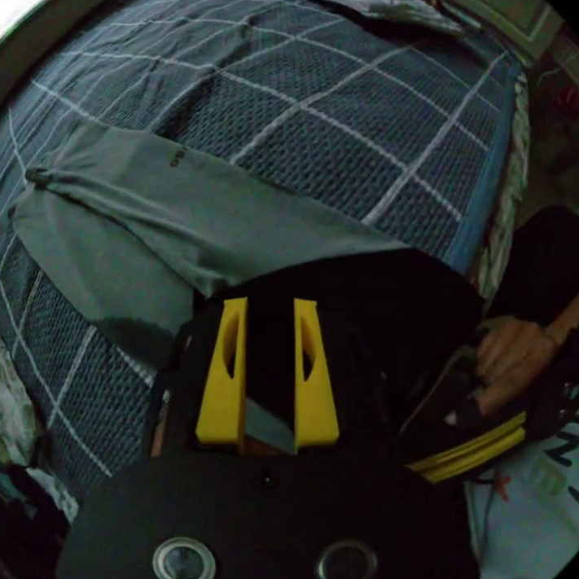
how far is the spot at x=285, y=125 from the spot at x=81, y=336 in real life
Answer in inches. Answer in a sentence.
It's about 16.6 in.
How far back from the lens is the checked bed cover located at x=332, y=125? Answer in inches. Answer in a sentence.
That's 11.1 in.
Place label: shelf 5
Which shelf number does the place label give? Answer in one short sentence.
The label gives shelf 5.
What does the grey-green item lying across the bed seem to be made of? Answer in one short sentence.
It seems to be made of soft fabric.
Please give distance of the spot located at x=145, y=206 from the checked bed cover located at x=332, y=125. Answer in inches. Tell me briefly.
Estimated: 11.1 in.
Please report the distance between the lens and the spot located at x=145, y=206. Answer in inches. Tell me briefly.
Depth: 9.9 in.
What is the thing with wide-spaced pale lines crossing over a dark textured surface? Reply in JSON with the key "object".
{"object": "bed cover"}
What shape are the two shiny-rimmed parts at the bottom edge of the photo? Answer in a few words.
Round, like circles
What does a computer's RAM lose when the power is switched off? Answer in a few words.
The data stored in it
